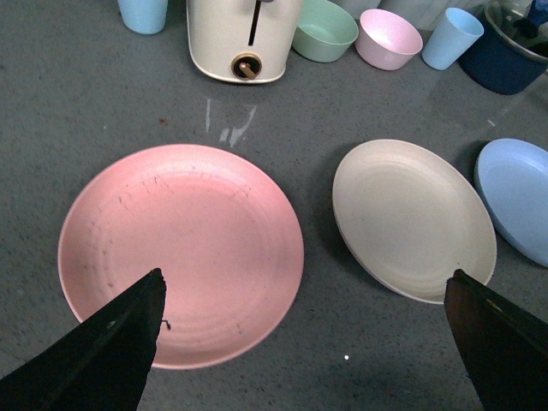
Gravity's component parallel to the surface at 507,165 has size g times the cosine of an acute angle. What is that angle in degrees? approx. 87 deg
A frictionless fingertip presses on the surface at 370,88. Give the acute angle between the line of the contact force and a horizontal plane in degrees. approx. 90 deg
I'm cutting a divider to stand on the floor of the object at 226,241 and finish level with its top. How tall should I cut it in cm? approx. 3cm
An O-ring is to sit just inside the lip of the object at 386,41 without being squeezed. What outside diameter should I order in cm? approx. 11cm
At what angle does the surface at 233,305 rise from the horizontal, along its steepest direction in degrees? approx. 4 deg
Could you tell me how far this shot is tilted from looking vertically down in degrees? approx. 34 deg
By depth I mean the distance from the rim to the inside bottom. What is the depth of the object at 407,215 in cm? approx. 2cm
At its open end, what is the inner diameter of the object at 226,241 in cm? approx. 21cm
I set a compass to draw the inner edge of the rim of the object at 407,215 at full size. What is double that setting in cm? approx. 21cm
